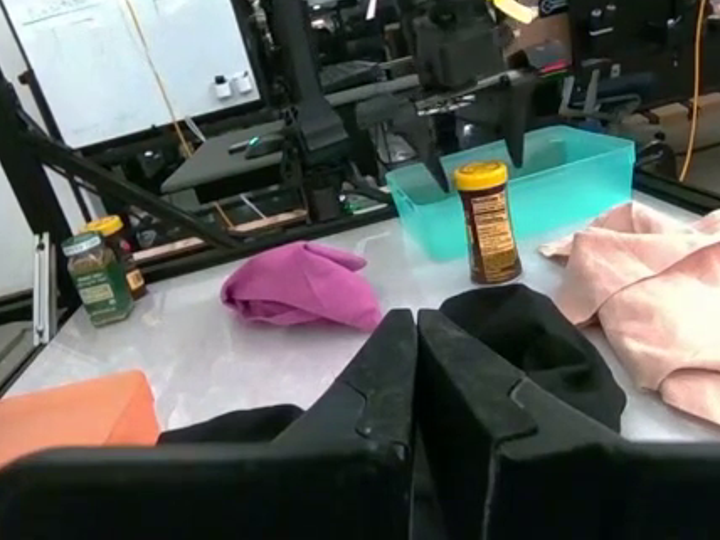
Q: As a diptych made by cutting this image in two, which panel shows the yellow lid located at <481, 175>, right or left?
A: right
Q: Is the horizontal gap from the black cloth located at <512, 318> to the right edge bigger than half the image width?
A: no
